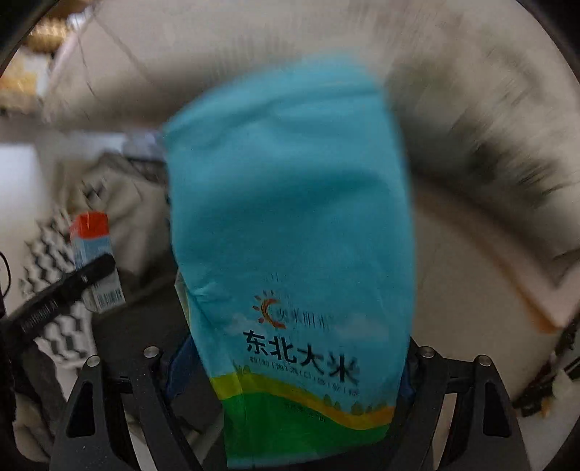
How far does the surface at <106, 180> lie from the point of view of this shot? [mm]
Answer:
409 millimetres.
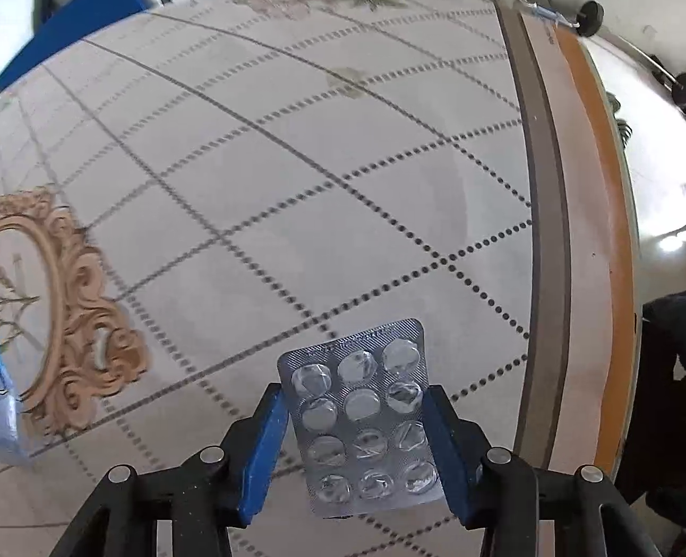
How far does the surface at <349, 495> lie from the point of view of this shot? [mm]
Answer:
113 millimetres.
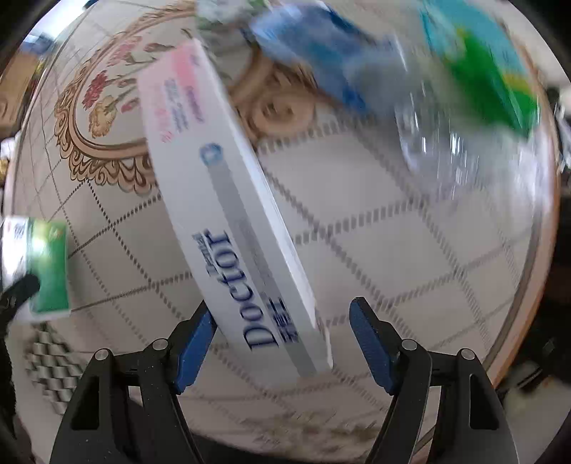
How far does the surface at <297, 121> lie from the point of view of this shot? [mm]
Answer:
108 millimetres.
